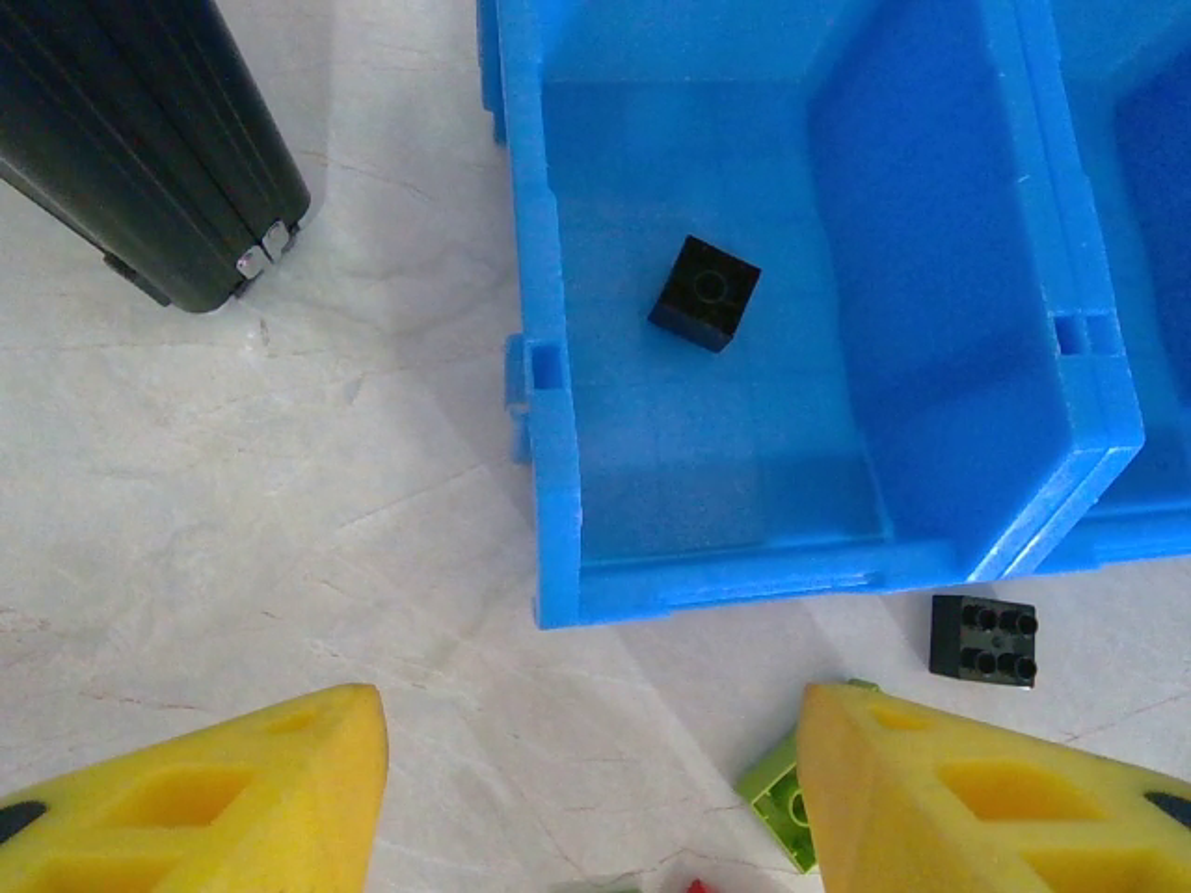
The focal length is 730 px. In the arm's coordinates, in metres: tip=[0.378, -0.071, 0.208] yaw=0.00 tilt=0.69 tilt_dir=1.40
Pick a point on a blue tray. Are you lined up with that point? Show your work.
Blue tray: pixel (916, 410)
Where the gripper would land if lowered straight down: (521, 653)
Gap right in the picture ≈ 0.137 m
Gap up in the picture ≈ 0.083 m
Picture right, in the arm's axes = (cos(yaw), sin(yaw)) = (cos(0.00), sin(0.00)) = (1.000, 0.000)
Picture up, in the arm's axes = (-sin(yaw), cos(yaw)) = (0.000, 1.000)
Move = gap right × picture right + gap up × picture up = 0.137 × (1.000, 0.000) + 0.083 × (0.000, 1.000) = (0.137, 0.083) m
Target = tip + move = (0.378, -0.071) + (0.137, 0.083) = (0.515, 0.012) m
Distance to move = √(0.137² + 0.083²) = 0.160 m
Lined up (within 0.02 m)? 0.160 ≥ 0.02, so no
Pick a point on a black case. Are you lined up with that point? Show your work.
Black case: pixel (138, 131)
Where the gripper would land if lowered straight down: (521, 653)
Gap right in the picture ≈ -0.103 m
Gap up in the picture ≈ 0.133 m
Picture right, in the arm's axes = (cos(yaw), sin(yaw)) = (cos(0.00), sin(0.00)) = (1.000, 0.000)
Picture up, in the arm's axes = (-sin(yaw), cos(yaw)) = (0.000, 1.000)
Move = gap right × picture right + gap up × picture up = -0.103 × (1.000, 0.000) + 0.133 × (0.000, 1.000) = (-0.103, 0.133) m
Target = tip + move = (0.378, -0.071) + (-0.103, 0.133) = (0.275, 0.062) m
Distance to move = √((-0.103)² + 0.133²) = 0.168 m
Lined up (within 0.02 m)? 0.168 ≥ 0.02, so no
